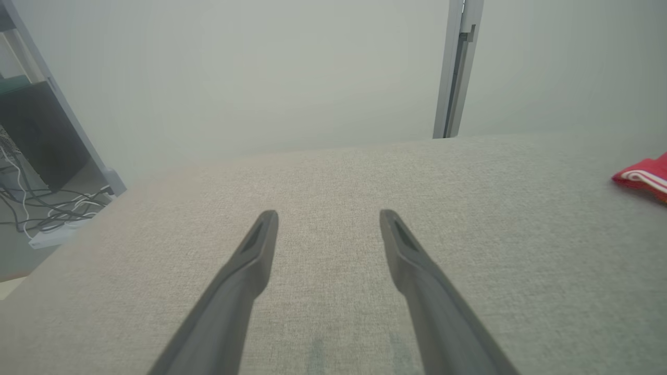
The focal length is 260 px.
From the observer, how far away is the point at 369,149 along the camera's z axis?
38.3 cm

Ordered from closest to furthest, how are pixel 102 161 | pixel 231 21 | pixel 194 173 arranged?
pixel 194 173 < pixel 231 21 < pixel 102 161

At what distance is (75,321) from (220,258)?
0.12 metres

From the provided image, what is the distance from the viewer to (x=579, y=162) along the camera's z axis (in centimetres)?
28.7

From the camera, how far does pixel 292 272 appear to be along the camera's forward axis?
0.20 meters

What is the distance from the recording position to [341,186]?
0.29 metres

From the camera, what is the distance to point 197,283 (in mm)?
201

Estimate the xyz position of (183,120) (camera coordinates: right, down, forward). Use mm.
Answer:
(-380, -157, 652)

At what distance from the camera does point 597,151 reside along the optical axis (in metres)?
0.31

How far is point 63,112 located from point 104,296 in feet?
2.37

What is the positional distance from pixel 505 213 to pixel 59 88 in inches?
37.18

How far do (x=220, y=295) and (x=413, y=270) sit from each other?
0.05m

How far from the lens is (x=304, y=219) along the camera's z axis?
25.0cm

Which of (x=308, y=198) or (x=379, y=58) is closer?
(x=308, y=198)

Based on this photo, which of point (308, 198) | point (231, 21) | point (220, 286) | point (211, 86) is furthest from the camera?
point (211, 86)

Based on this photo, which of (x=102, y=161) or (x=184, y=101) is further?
(x=102, y=161)

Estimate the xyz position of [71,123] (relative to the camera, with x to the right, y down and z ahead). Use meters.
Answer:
(-0.688, -0.156, 0.649)

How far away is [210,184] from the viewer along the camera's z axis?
1.119ft

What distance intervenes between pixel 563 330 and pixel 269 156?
0.37 m

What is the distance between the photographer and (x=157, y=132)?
0.67m

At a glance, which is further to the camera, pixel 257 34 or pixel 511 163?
pixel 257 34

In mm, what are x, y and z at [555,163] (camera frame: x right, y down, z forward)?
(259, -21, 288)

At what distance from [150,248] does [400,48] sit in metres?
0.58
